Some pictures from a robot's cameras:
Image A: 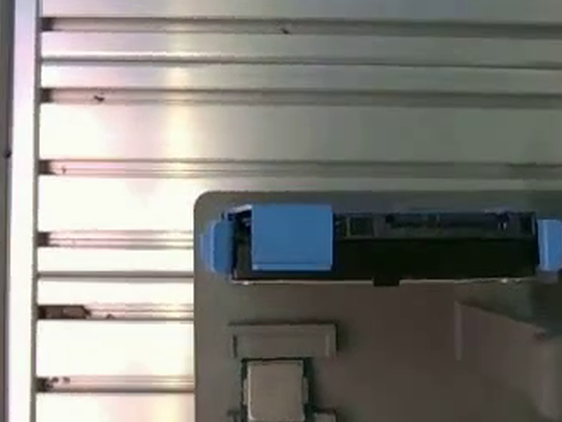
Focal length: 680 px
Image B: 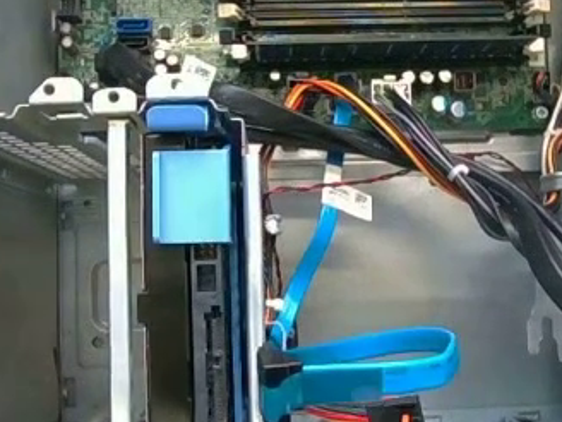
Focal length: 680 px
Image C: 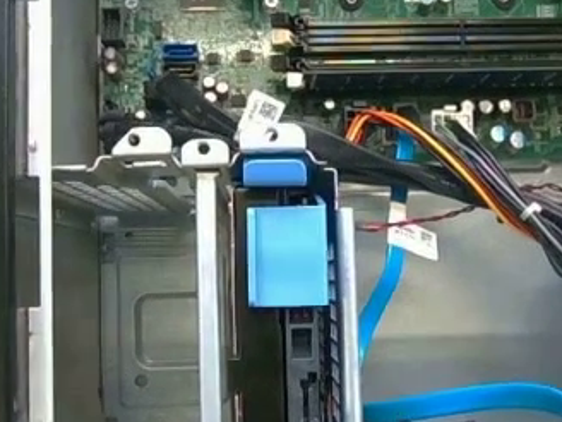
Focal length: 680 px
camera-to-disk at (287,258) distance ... 18 cm
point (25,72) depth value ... 17 cm
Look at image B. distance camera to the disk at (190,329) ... 19 cm
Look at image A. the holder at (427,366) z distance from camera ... 37 cm
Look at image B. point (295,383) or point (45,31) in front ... Point (295,383)
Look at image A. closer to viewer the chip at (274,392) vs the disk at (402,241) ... The disk
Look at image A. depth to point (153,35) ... 38 cm
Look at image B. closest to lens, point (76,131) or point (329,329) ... Point (76,131)
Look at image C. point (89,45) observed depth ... 30 cm
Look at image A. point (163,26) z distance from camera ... 38 cm
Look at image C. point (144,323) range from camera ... 33 cm
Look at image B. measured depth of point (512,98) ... 34 cm
